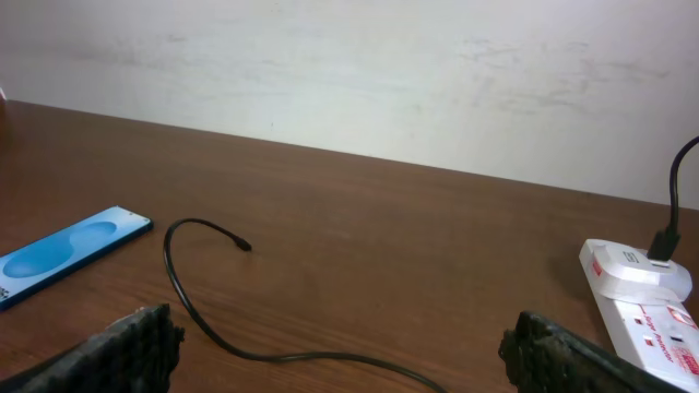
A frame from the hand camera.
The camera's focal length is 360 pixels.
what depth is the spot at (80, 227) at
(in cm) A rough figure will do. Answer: 41
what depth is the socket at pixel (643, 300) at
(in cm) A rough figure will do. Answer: 31
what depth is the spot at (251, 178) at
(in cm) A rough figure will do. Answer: 56
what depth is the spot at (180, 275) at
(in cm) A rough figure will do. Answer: 36
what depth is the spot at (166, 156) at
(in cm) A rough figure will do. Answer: 61
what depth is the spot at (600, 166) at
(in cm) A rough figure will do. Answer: 55
